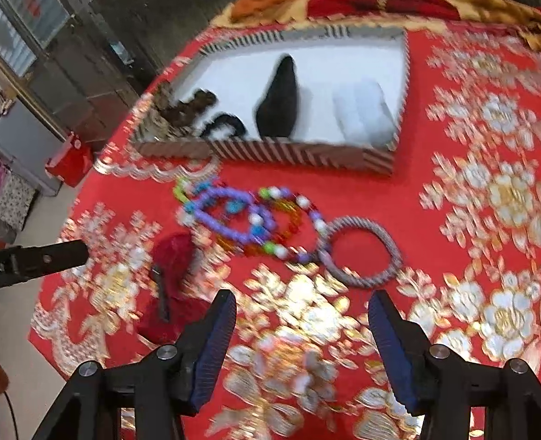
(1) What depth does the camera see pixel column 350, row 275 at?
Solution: ~19.8 cm
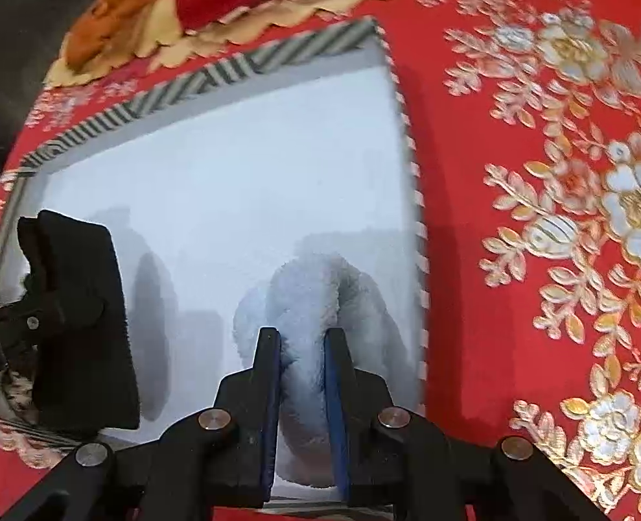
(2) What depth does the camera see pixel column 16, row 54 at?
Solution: ~60.9 cm
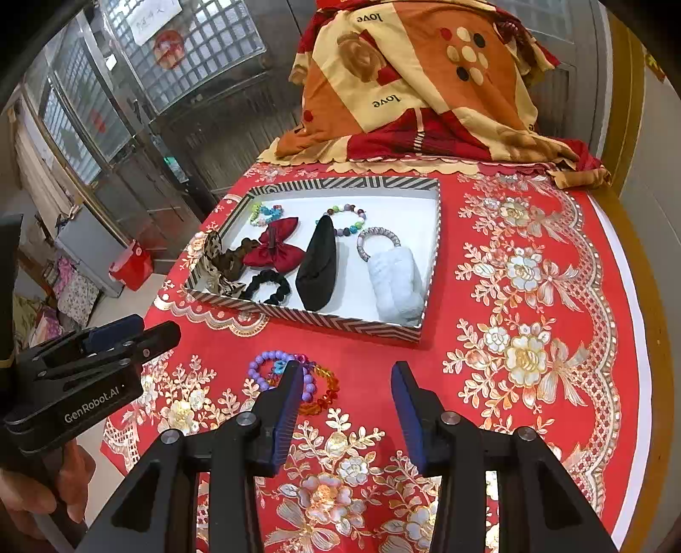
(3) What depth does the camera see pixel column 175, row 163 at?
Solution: ~95.5 cm
